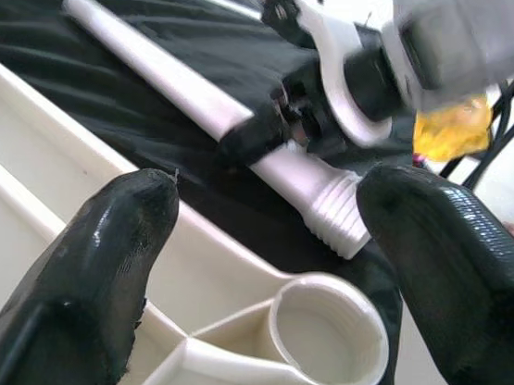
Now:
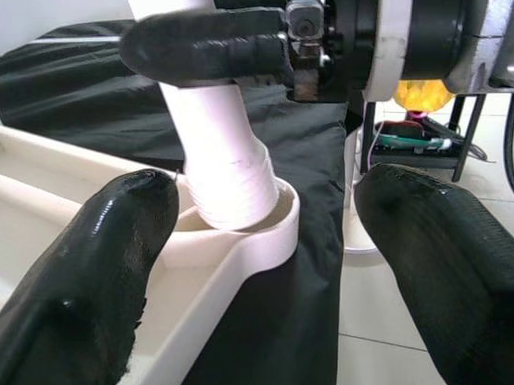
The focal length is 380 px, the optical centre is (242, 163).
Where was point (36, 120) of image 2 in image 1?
[37, 54]
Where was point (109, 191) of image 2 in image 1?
on the gripper
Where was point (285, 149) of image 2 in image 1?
hidden
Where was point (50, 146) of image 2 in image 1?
[55, 116]
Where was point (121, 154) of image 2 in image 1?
[141, 148]
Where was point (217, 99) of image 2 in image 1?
hidden
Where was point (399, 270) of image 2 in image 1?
on the gripper
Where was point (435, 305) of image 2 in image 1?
on the gripper
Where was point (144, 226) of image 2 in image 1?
on the gripper
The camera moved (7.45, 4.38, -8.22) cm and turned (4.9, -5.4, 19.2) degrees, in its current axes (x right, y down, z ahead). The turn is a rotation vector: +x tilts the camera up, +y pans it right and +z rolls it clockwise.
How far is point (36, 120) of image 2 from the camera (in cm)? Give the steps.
Match in image 1: (37, 54)
Lens distortion: small
With the camera's turn undone = (37, 54) rotated by (-4.9, 5.4, -19.2) degrees = (65, 155)
Disparity in y = 155 - 120 = 35 px
Pixels from centre = 155 - 163 = -8 px
Depth = (focal length · move down - pixels from centre · move ahead) / disparity = (380 · 4.38 - (-8) · (-8.22)) / 35 = (1664.4 - 65.76) / 35 = 1598.64 / 35 = 45.7 cm
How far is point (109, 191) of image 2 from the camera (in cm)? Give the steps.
Match in image 1: it moves with the camera, so can't triangulate
Estimated depth ≈ 8.0 cm
